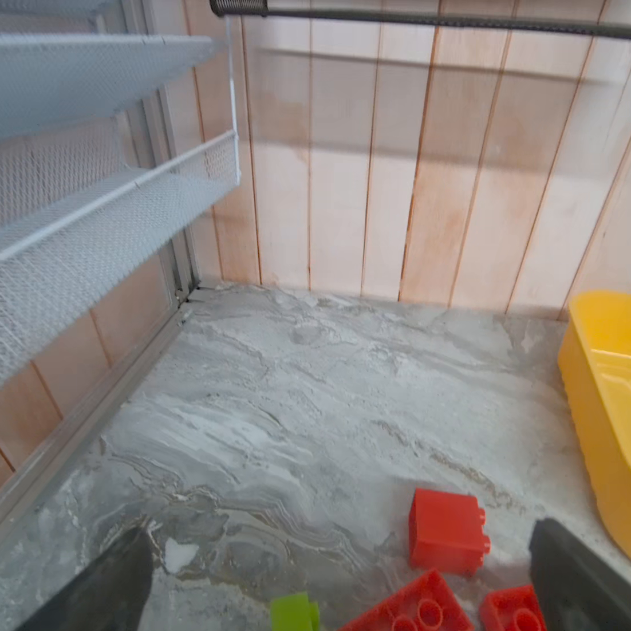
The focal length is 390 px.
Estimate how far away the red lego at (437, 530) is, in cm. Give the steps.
Real size ≈ 4.6 cm
Edge pixels: (409, 526), (488, 538)
Apparent size = √((488 - 409)² + (538 - 526)²) = 80 px
Depth = focal length · real size / apparent size = 390 · 4.6 / 80 = 22.4 cm
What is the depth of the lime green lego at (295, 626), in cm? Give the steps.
Real size ≈ 2.3 cm
Edge pixels: (272, 628), (319, 624)
Apparent size = √((319 - 272)² + (628 - 624)²) = 47 px
Depth = focal length · real size / apparent size = 390 · 2.3 / 47 = 19.1 cm
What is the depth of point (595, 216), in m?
0.416
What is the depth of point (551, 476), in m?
0.288
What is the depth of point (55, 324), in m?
0.191
